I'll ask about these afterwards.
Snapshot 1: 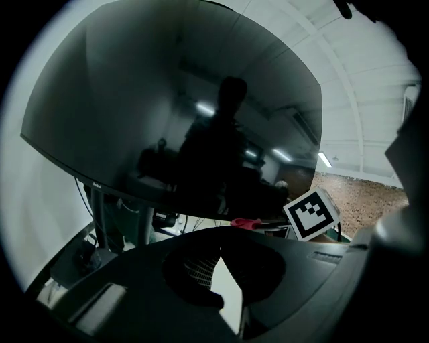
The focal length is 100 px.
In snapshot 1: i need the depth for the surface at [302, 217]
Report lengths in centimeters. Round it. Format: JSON {"estimate_cm": 11}
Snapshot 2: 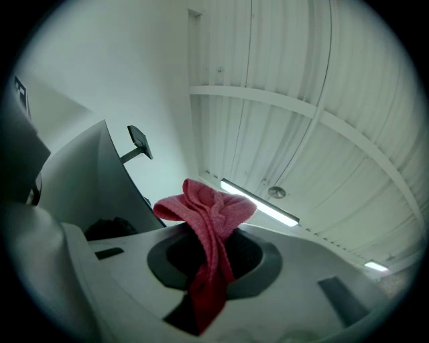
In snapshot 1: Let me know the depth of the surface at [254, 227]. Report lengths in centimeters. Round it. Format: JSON {"estimate_cm": 20}
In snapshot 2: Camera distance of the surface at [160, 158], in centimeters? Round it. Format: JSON {"estimate_cm": 132}
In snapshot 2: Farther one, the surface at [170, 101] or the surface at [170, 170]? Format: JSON {"estimate": "surface at [170, 170]"}
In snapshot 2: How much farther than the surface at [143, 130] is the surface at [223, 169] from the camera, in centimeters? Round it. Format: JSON {"estimate_cm": 94}
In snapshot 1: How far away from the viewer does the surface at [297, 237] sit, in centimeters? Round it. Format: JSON {"estimate_cm": 11}
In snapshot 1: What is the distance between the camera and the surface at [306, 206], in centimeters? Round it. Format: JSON {"estimate_cm": 12}
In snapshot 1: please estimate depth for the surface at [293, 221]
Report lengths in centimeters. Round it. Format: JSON {"estimate_cm": 12}
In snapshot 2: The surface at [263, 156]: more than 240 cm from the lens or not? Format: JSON {"estimate": false}
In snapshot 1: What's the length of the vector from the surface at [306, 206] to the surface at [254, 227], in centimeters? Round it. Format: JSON {"estimate_cm": 12}
